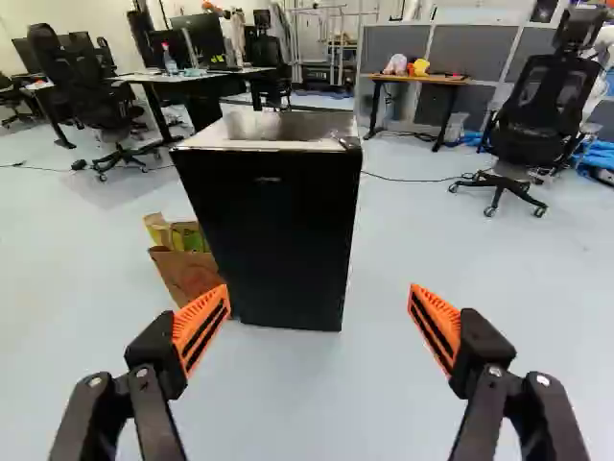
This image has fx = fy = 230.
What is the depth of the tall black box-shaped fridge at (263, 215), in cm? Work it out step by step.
Real size ~ 44.2 cm
Endpoints: (194, 210), (354, 223)
Size in pixels = sqrt((354 - 194)**2 + (223 - 210)**2) = 161 px
Depth = focal length * real size / size in pixels = 230 * 44.2 / 161 = 63.1 cm
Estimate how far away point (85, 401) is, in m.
0.09
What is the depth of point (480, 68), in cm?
241.4
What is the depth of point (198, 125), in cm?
335.9
